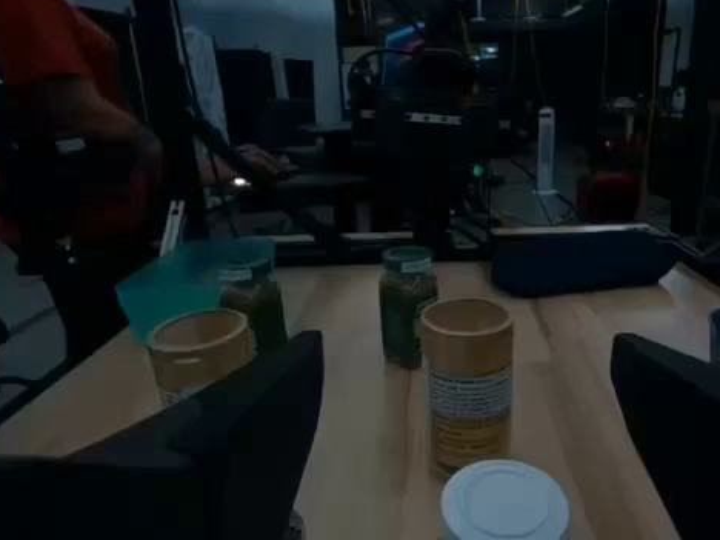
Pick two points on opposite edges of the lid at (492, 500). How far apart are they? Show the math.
True size ≈ 4.3 cm
Edges: (442, 500), (566, 500)
Size in the image = 566 − 442 = 124 px
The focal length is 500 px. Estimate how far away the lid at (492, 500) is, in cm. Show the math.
Depth = focal length × true size / size in the image = 500 × 4.3 / 124 = 17.3 cm
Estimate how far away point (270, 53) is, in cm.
561.9
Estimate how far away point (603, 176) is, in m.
4.177
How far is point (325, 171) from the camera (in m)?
1.239
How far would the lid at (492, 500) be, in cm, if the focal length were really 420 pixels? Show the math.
Depth = focal length × true size / size in the image = 420 × 4.3 / 124 = 14.6 cm
